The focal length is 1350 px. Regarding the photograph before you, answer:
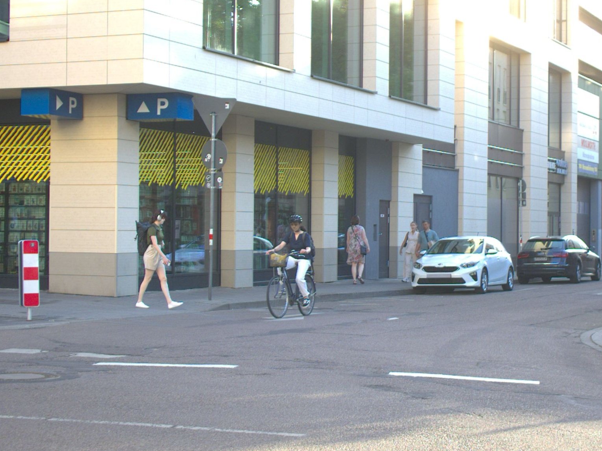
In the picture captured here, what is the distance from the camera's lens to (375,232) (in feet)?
121

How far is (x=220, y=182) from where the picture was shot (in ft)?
83.3

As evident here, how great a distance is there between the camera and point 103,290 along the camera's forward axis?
25.6 m

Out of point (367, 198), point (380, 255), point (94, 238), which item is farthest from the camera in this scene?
point (367, 198)

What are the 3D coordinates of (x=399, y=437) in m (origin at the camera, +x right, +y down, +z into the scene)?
(0.72, 1.55, 9.90)

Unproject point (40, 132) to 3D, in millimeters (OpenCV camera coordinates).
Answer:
(-5127, -1819, 26643)

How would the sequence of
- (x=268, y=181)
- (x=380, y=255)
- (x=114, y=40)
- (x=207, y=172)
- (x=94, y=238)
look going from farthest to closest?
(x=380, y=255), (x=268, y=181), (x=207, y=172), (x=94, y=238), (x=114, y=40)

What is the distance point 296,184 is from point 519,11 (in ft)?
72.0

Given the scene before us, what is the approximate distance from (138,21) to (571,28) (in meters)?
37.1

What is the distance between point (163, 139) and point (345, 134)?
7.22 meters

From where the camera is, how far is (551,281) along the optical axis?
40620 millimetres

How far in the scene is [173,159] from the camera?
1085 inches

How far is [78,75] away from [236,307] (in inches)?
207

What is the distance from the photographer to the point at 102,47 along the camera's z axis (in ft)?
78.9

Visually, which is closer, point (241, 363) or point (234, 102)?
point (241, 363)

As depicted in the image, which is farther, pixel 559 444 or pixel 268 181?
pixel 268 181

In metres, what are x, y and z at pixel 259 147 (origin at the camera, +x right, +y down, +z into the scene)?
(-0.91, -1.74, 30.22)

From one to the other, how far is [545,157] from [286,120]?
80.2 feet

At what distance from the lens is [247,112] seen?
83.7 ft

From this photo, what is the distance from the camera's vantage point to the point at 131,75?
2379 cm

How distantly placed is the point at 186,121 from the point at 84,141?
2.14m

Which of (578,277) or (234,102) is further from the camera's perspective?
(578,277)

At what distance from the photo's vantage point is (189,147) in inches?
1108
